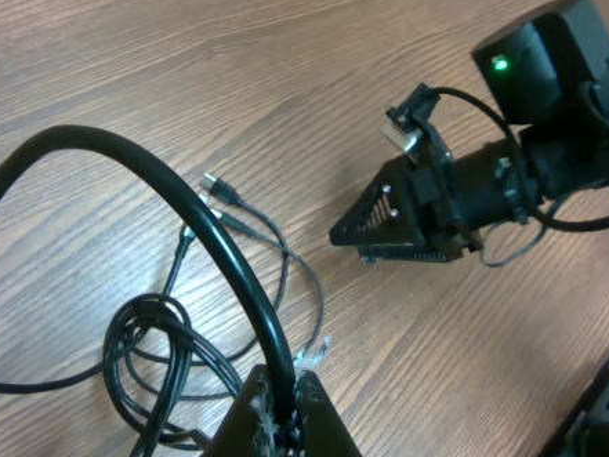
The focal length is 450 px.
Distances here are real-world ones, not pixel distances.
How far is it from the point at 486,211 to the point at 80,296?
13.14 inches

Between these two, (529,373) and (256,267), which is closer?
(256,267)

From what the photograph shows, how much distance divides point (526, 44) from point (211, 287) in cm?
31.4

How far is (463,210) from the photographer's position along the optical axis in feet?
1.091

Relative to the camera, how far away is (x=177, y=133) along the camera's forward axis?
45.3 centimetres

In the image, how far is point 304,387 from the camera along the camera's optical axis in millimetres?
81

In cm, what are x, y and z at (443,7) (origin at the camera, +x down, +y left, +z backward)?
(-32.8, -20.7, -67.0)

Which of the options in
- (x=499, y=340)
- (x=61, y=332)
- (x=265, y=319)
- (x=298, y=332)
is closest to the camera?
(x=265, y=319)

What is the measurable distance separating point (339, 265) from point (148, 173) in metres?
0.391

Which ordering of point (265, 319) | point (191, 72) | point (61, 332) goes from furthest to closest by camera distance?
point (191, 72) → point (61, 332) → point (265, 319)

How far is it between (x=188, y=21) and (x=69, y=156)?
0.208 metres

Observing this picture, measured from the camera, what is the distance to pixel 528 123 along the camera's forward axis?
0.310m

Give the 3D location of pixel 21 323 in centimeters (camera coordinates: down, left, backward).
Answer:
(7.7, 22.9, -35.4)

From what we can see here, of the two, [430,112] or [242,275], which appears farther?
[430,112]

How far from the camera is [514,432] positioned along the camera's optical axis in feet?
1.632

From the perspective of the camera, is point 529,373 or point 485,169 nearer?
point 485,169

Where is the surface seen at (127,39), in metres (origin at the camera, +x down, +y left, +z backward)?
(-0.198, 0.185, -0.464)

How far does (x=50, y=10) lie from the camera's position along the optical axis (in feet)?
1.449

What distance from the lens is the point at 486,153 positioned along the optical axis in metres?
0.327

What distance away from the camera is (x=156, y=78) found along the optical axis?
1.518 ft

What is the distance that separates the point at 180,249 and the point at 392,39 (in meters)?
0.410

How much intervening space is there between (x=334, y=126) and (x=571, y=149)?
0.278 m

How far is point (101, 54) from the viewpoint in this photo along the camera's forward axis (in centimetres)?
44.8
